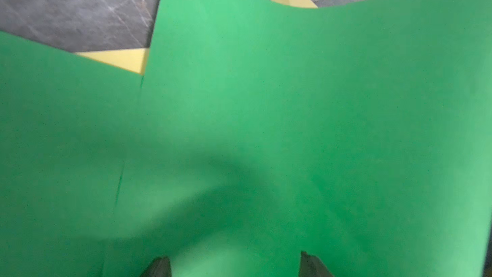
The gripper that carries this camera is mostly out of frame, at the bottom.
Gripper-to-yellow paper seen at x=129, y=59 alignment offset, please.
A. 1.6 in left / 3.0 in down
B. 1.6 in right / 3.0 in up
C. 1.6 in right / 3.0 in down
D. 1.6 in left / 3.0 in up
Answer: D
how far in front of the tool tip is the yellow paper seen at x=129, y=59, along the approach
A. 6.4 in
B. 3.8 in
C. 2.3 in
D. 1.3 in
Answer: D
